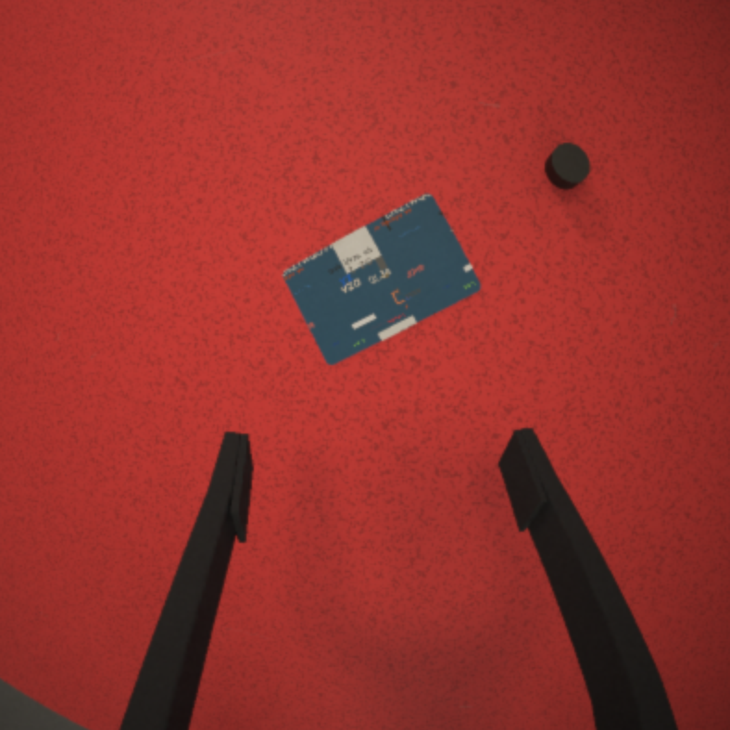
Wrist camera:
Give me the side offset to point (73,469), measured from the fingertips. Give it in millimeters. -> left: 191
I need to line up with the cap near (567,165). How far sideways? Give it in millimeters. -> right: 97
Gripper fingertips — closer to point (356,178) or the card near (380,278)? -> card near (380,278)
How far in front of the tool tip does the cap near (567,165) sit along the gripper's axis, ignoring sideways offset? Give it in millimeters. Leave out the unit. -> 101
